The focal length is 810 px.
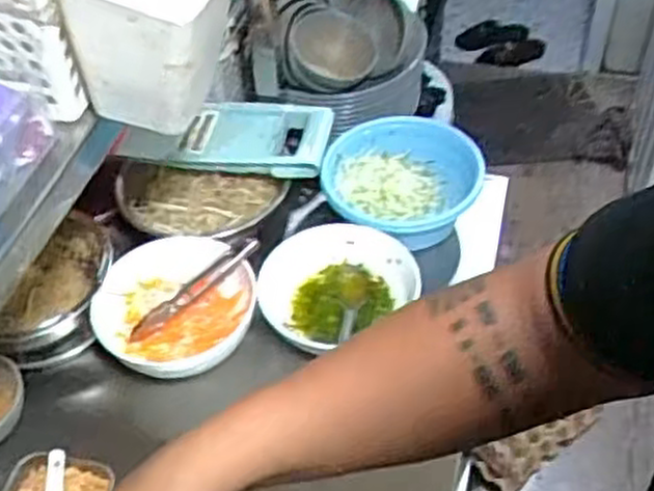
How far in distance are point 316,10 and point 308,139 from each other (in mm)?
173

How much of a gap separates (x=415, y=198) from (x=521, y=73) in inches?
64.74

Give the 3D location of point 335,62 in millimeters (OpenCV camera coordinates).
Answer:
(11, -238, 1059)

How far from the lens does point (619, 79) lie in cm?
235.1

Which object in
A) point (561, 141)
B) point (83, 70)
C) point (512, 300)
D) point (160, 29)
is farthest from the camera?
point (561, 141)

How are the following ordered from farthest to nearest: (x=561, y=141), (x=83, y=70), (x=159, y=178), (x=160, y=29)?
1. (x=561, y=141)
2. (x=159, y=178)
3. (x=83, y=70)
4. (x=160, y=29)

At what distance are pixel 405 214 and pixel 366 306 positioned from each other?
151mm

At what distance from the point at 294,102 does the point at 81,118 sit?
470mm

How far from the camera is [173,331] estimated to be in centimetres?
89.5

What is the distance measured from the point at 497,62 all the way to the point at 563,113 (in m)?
0.346

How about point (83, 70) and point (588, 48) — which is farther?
point (588, 48)

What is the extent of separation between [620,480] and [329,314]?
97.0cm

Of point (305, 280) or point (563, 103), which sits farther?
point (563, 103)

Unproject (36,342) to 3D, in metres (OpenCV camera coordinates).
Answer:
(-0.317, 0.105, 0.874)

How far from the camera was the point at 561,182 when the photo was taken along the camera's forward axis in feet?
7.342

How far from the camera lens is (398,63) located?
1.090 metres

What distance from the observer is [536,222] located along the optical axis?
2.204m

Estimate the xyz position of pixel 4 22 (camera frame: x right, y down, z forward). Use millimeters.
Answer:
(-214, -148, 533)

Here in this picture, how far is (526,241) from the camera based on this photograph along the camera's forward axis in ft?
7.194

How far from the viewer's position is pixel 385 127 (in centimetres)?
106.2

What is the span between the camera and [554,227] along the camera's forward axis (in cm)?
223.0

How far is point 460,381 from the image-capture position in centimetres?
46.3

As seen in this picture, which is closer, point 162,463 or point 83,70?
point 162,463
